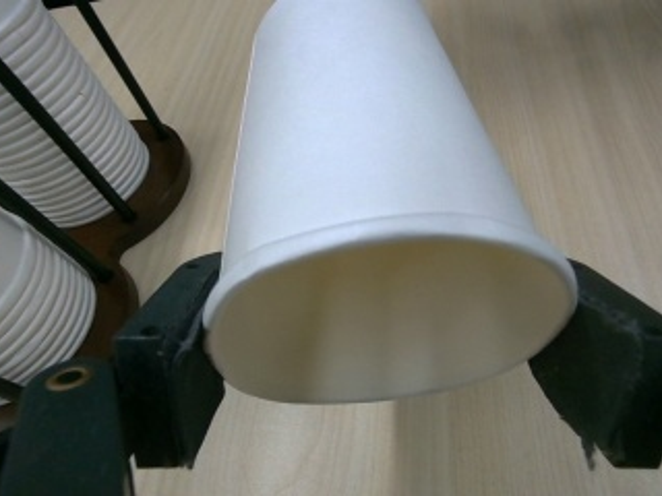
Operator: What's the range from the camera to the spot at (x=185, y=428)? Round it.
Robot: 7 cm
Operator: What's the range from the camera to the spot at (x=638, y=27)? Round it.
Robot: 27 cm
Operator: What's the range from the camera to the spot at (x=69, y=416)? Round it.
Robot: 6 cm
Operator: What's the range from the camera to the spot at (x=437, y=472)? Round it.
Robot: 16 cm
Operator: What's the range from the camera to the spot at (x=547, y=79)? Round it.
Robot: 26 cm
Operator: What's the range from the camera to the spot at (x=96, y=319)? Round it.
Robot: 21 cm
